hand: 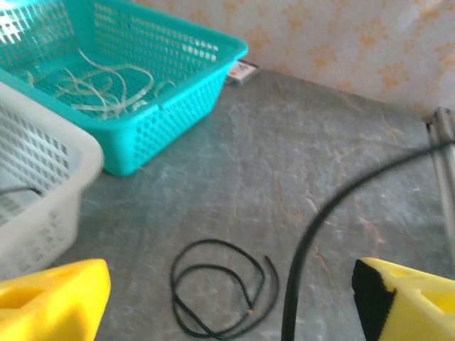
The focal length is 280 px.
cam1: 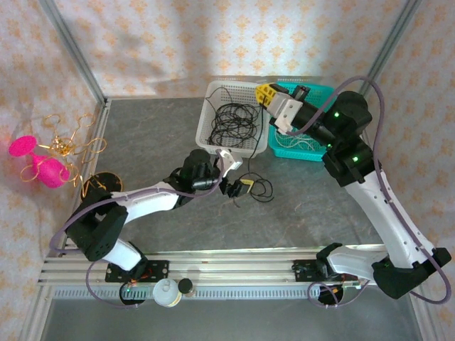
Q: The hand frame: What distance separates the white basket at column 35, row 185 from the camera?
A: Estimated at 10.6 inches.
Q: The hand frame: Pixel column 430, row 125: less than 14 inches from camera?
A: No.
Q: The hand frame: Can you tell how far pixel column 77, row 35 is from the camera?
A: The camera is 19.5 inches from pixel column 77, row 35.
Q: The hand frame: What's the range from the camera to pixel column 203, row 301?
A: About 9.4 inches.
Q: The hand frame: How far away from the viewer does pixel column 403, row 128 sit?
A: I'd estimate 18.7 inches.
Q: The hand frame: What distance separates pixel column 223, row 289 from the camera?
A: 9.8 inches from the camera.
